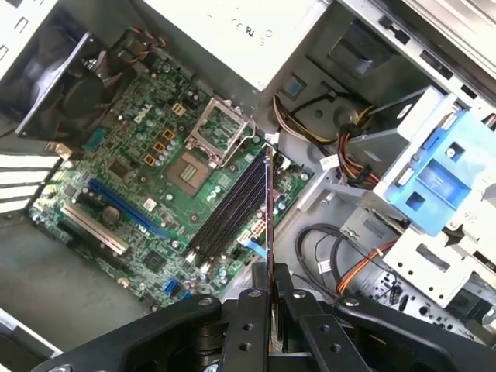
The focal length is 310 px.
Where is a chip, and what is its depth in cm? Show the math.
Pixel: (153, 261)
Edge pixels: (146, 255), (161, 267)
Apparent size = √((161 - 146)² + (267 - 255)²) = 19 px
True size ≈ 2.2 cm
Distance from the camera = focal length × true size / apparent size = 310 × 2.2 / 19 = 35.9 cm
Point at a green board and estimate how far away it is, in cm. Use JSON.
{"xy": [138, 155], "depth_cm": 35.8}
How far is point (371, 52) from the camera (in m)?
0.214
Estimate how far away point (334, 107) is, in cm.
36.7
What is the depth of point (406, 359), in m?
0.089
